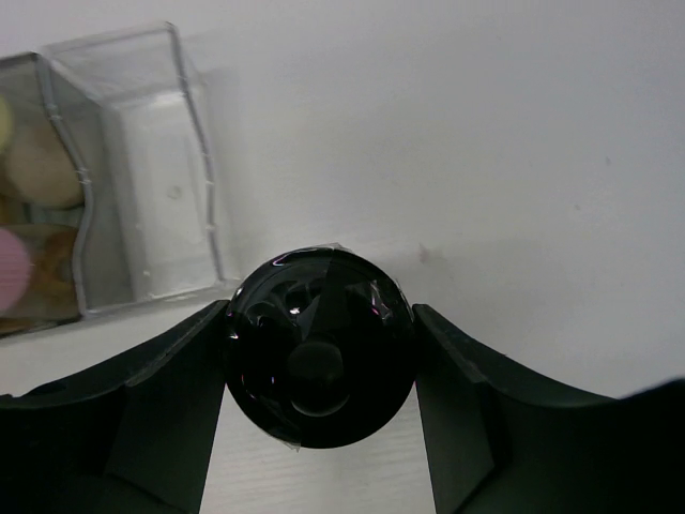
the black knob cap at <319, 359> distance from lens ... 120 millimetres
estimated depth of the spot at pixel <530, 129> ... 290 millimetres
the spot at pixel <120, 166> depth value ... 300 millimetres
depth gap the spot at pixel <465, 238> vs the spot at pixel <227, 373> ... 158 millimetres
